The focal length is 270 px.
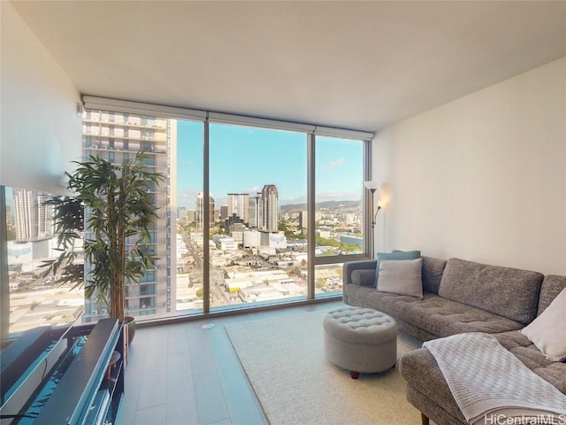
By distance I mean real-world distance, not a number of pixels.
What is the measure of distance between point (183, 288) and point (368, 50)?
3292 mm

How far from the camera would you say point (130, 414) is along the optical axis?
1.79 metres

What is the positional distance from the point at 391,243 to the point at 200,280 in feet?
9.45

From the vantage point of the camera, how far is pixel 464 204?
3.12 m

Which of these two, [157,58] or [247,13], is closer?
[247,13]

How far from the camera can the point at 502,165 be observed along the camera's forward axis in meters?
2.75

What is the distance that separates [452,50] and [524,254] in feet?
6.52

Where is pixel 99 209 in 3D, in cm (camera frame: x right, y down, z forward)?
(-163, -3, 239)

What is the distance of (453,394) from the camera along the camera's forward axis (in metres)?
1.37

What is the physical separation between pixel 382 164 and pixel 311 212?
55.5 inches

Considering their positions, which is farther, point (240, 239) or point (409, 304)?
point (240, 239)

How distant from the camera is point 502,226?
9.03 ft

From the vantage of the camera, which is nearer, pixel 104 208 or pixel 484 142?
pixel 104 208

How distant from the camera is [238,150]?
12.3 feet

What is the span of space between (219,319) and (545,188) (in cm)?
369

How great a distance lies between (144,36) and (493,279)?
142 inches

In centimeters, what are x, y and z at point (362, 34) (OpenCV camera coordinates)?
(58, -131, 198)

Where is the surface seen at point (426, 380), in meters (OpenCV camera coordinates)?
(0.82, 0.96, 1.54)

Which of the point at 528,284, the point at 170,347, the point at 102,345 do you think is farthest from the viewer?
the point at 170,347

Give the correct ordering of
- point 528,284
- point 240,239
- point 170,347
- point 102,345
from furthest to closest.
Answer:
point 240,239, point 170,347, point 528,284, point 102,345

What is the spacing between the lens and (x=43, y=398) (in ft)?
4.01

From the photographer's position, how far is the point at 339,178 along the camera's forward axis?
174 inches

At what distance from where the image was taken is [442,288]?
9.58ft
